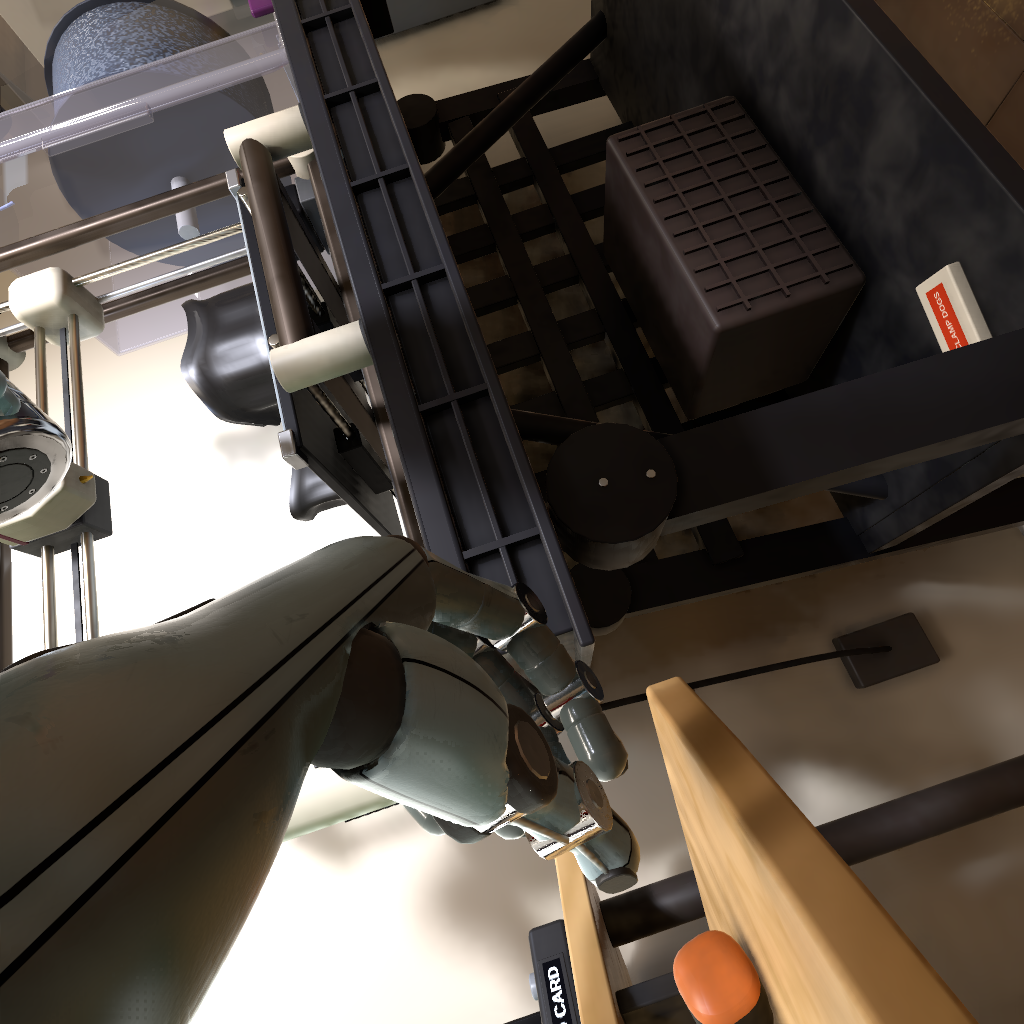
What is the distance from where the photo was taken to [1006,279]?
1.450ft

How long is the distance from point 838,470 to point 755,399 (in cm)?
46.7

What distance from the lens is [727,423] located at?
39.4 centimetres

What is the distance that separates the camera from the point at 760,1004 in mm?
236

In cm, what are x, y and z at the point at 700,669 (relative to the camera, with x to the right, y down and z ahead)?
(26.2, 21.9, 82.7)

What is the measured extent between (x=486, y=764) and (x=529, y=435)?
0.633 metres

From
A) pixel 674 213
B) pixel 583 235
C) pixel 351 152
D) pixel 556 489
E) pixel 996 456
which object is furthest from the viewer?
pixel 583 235

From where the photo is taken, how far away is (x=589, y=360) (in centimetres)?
101.0

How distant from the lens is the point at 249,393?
1.917 feet

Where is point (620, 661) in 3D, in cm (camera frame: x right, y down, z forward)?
(15.4, 21.2, 84.2)

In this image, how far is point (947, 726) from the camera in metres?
0.771

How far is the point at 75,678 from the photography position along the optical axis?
62mm

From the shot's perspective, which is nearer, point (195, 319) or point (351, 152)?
point (351, 152)

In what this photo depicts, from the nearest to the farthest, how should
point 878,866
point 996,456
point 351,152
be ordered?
point 351,152 → point 996,456 → point 878,866

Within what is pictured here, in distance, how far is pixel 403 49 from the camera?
4.352 ft

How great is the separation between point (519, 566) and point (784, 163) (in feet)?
1.989

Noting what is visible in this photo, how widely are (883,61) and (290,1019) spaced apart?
1182mm

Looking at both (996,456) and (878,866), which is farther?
(878,866)

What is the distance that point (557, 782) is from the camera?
5.37 inches

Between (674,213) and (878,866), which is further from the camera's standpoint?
(878,866)

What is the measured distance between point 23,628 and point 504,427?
103.4cm

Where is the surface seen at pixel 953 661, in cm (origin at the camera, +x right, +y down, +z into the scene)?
(59.1, 20.0, 79.6)

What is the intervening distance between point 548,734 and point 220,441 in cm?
100.0
